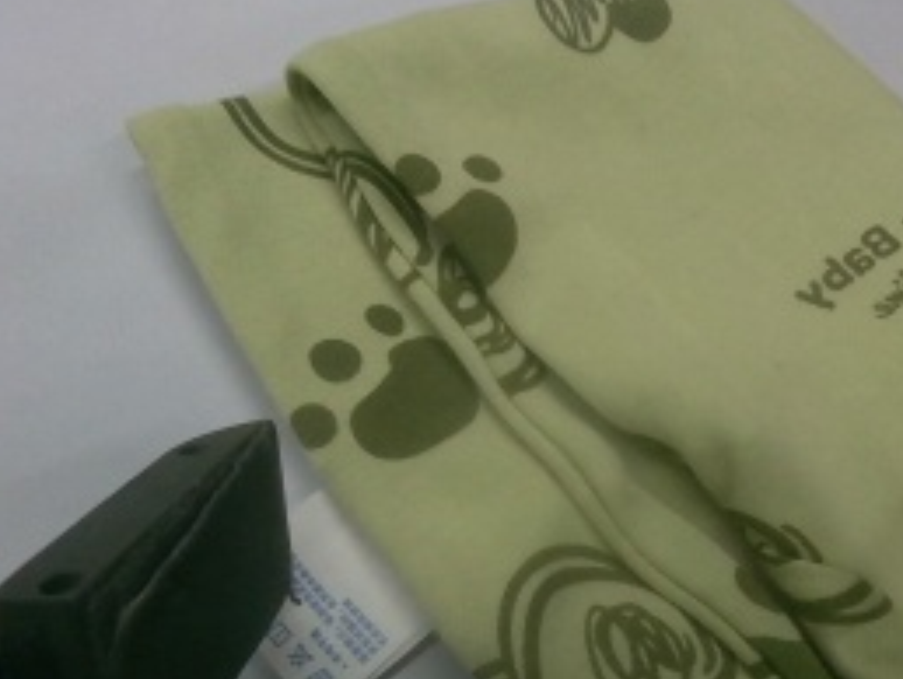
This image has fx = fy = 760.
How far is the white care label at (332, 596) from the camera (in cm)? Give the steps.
Physical size: about 1.9 cm
Edge pixels: (261, 654), (373, 564)
Size in the image = sqrt((373 - 261)^2 + (654 - 564)^2) = 144 px
Depth = focal length * physical size / size in the image = 760 * 1.9 / 144 = 10.0 cm
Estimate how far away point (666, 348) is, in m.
0.12
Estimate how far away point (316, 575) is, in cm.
10.8
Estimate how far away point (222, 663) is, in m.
0.08
